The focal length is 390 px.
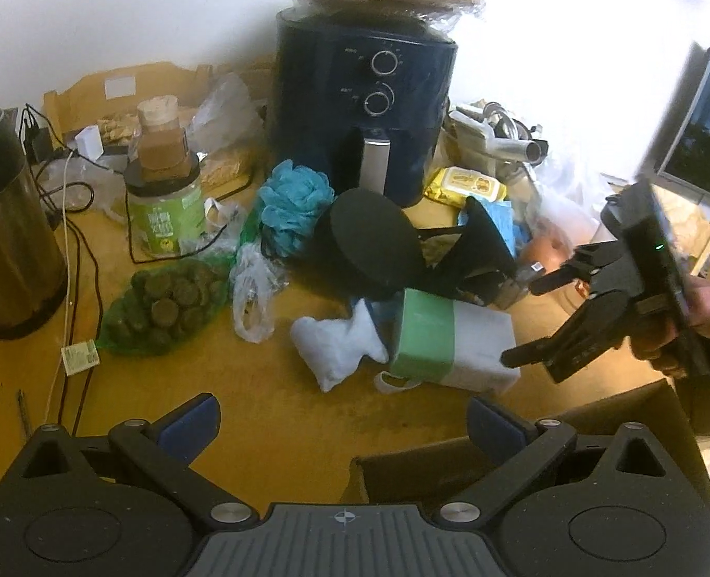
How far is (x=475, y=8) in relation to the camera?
337 mm

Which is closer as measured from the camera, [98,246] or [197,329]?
[197,329]

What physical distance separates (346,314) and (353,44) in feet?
1.006

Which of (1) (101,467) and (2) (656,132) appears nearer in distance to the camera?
(1) (101,467)

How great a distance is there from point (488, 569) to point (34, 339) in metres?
0.492

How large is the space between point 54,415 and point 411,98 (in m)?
0.532

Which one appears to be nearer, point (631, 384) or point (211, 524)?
point (211, 524)

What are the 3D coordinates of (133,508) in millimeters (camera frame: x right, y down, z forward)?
(-39, 38, 52)

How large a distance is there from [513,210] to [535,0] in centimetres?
54.1

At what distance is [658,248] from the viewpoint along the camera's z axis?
21.0 centimetres

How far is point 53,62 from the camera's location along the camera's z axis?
20.78 inches

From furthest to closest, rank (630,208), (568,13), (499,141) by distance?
1. (568,13)
2. (499,141)
3. (630,208)

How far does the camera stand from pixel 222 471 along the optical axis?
11.57 inches

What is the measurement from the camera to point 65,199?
47.2cm

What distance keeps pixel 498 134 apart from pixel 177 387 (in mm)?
601

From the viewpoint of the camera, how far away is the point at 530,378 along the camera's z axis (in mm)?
409

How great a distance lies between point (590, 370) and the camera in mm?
430

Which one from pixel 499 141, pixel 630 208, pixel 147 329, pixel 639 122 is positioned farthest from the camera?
pixel 639 122

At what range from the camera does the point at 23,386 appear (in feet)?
0.968

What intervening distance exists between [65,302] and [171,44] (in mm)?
552

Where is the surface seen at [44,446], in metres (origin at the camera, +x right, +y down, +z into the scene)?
(-0.074, 0.037, 0.064)

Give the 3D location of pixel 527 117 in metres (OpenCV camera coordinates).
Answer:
(0.352, -0.352, 0.679)

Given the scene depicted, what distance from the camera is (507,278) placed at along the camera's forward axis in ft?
1.447
